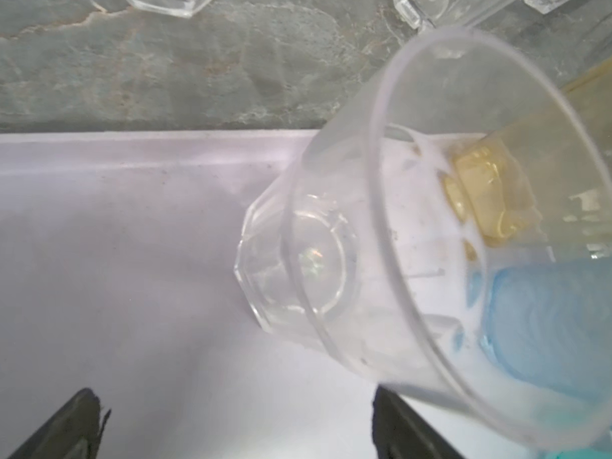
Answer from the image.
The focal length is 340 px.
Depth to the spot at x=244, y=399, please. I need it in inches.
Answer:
5.2 in.
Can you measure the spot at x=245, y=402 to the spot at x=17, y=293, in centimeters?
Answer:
9.0 cm.
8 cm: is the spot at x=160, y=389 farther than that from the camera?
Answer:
Yes.
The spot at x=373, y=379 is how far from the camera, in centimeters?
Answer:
10.7 cm.
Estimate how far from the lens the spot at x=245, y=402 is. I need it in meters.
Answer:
0.132 m.
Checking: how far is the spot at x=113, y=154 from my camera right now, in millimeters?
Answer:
115 mm.
